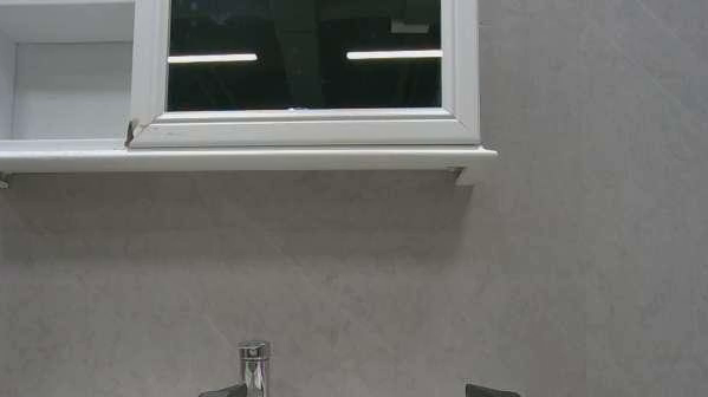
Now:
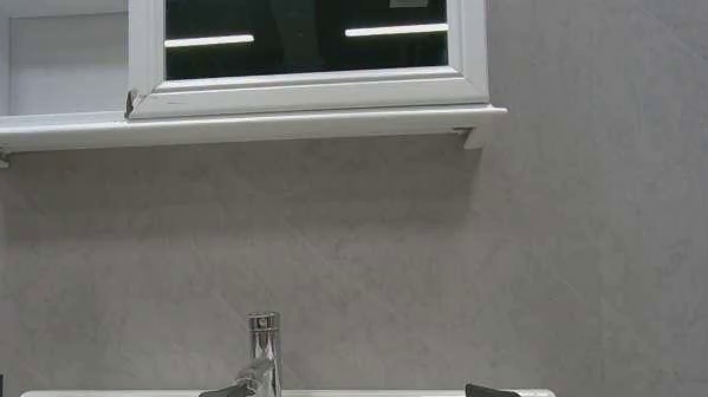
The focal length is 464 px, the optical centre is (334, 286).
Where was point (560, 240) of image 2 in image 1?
[548, 277]
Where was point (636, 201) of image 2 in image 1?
[622, 242]
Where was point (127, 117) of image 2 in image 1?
[127, 146]
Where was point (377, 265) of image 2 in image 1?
[368, 296]
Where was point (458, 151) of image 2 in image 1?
[449, 188]
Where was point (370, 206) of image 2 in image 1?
[363, 238]
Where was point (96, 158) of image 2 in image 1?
[95, 182]
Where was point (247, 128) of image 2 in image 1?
[245, 160]
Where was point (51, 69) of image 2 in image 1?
[55, 93]
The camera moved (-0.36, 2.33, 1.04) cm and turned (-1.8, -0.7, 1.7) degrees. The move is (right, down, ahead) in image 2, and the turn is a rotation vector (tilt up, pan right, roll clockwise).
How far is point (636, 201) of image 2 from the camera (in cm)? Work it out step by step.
Same point in image 1: (622, 242)
Lens distortion: small
With the camera's turn undone = (622, 242) rotated by (1.8, 0.7, -1.7) degrees = (629, 218)
Parallax in y = 218 − 201 = 17 px
Pixels from centre = 218 − 286 = -68 px
Depth = (focal length × move down − pixels from centre × move ahead) / parallax = (464 × 2.33 − (-68) × 1.04) / 17 = (1081.12 − (-70.72)) / 17 = 1151.84 / 17 = 67.8 cm
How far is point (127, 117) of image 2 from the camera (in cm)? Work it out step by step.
Same point in image 1: (127, 146)
Lens distortion: small
With the camera's turn undone = (127, 146) rotated by (1.8, 0.7, -1.7) degrees = (127, 137)
Parallax in y = 137 − 117 = 20 px
Pixels from centre = 137 − 286 = -149 px
Depth = (focal length × move down − pixels from centre × move ahead) / parallax = (464 × 2.33 − (-149) × 1.04) / 20 = (1081.12 − (-154.96)) / 20 = 1236.08 / 20 = 61.8 cm
